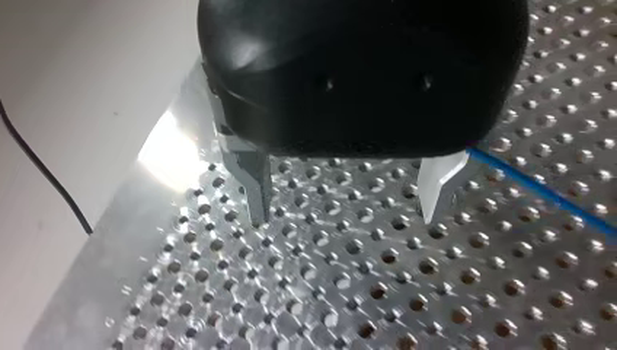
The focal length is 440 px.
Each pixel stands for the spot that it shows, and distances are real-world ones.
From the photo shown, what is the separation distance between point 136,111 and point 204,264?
129.6cm

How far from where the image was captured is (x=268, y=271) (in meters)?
0.250

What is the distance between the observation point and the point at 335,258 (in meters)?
0.245

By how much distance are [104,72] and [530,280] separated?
163.6cm

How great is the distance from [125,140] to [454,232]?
131.1cm

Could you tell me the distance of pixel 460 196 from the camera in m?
0.242

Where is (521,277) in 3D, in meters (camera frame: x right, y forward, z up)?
(0.101, 0.215, -0.045)

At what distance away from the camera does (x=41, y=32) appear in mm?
1762

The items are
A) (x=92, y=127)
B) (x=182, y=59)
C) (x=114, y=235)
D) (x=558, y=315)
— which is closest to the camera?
(x=558, y=315)

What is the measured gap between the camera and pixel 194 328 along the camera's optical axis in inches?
9.54

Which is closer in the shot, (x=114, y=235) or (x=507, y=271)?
(x=507, y=271)

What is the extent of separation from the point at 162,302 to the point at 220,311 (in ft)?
0.123

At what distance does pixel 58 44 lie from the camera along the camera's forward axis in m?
1.694

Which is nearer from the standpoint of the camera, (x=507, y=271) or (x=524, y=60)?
(x=507, y=271)

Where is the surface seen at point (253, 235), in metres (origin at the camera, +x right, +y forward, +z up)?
(-0.035, 0.265, -0.030)

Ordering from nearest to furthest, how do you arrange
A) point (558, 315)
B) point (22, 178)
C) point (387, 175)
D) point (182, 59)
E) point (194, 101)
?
point (558, 315) → point (387, 175) → point (194, 101) → point (22, 178) → point (182, 59)

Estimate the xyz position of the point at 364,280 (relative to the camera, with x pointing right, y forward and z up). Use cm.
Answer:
(2.7, 23.2, -5.0)

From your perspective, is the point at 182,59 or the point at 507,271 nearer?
the point at 507,271

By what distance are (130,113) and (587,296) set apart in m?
1.440

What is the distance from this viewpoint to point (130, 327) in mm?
253

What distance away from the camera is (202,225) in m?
0.276

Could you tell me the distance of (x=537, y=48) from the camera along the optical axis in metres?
0.277

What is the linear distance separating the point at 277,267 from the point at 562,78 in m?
0.200
